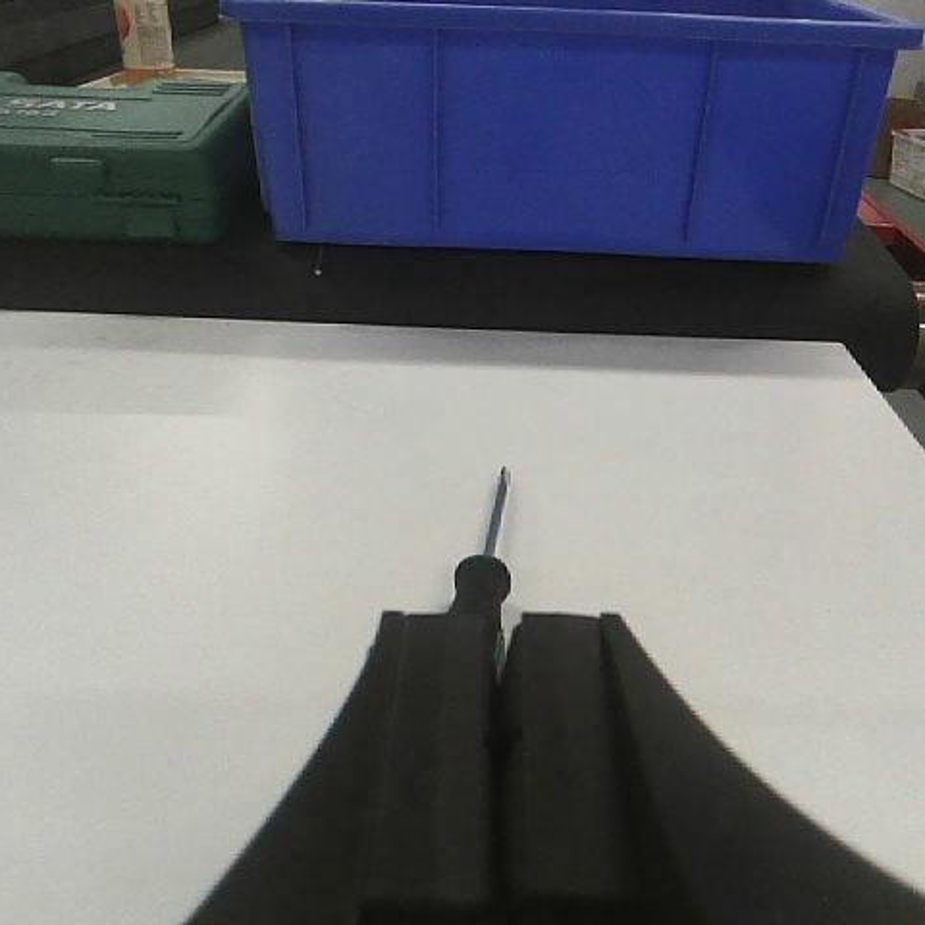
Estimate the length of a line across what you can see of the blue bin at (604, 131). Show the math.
True span ≈ 44.3 cm
Edge pixels: (257, 131), (875, 131)
Span in pixels = 875 - 257 = 618 px
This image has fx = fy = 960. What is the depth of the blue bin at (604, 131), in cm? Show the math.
Depth = focal length × true span / span in pixels = 960 × 44.3 / 618 = 68.8 cm
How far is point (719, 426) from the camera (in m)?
0.589
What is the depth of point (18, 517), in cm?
47.9
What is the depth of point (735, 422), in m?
0.594
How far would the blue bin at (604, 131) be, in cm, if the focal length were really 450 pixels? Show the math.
Depth = focal length × true span / span in pixels = 450 × 44.3 / 618 = 32.3 cm
